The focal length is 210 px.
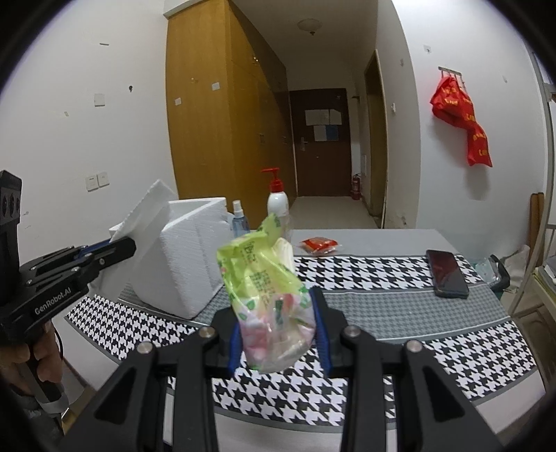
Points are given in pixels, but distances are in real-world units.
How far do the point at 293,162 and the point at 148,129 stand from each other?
2.764 m

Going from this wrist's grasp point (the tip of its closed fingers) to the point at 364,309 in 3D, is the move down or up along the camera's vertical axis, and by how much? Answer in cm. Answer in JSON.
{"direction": "down", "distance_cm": 8.0}

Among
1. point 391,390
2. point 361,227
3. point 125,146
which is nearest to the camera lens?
point 391,390

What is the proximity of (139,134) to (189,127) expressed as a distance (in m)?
0.406

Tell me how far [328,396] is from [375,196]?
9.429ft

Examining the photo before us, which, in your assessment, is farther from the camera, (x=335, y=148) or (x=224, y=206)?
(x=335, y=148)

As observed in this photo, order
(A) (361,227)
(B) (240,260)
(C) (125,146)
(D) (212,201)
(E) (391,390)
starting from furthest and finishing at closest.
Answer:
(A) (361,227) → (C) (125,146) → (D) (212,201) → (E) (391,390) → (B) (240,260)

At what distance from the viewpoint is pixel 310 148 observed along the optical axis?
11.869 ft

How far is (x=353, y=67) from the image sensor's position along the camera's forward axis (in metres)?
2.670

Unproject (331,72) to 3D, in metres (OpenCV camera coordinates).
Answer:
(0.953, -2.931, 2.898)

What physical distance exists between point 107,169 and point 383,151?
2.877 meters

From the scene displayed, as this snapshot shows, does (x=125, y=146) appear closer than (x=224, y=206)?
No

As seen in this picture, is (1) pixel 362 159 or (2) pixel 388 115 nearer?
(2) pixel 388 115

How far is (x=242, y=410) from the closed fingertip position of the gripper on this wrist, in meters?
0.167

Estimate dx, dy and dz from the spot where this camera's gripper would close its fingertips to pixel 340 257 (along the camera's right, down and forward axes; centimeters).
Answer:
(13.6, 1.0, 33.0)

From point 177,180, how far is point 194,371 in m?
1.843

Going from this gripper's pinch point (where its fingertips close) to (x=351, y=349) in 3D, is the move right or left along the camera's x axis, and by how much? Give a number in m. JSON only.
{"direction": "right", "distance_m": 0.026}

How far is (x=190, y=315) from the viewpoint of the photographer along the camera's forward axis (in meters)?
0.311

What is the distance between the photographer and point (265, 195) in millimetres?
2179

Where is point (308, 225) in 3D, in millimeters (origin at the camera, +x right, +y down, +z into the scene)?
(375, -144, 2692)

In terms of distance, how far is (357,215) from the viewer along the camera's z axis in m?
2.865

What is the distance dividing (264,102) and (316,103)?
173.6 cm

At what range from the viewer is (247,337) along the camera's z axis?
0.084 metres

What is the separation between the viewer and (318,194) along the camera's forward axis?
3937mm

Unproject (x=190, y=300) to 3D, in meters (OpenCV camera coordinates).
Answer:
(-0.140, 0.101, 0.308)

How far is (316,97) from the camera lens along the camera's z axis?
317.9 centimetres

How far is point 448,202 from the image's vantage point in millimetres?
1087
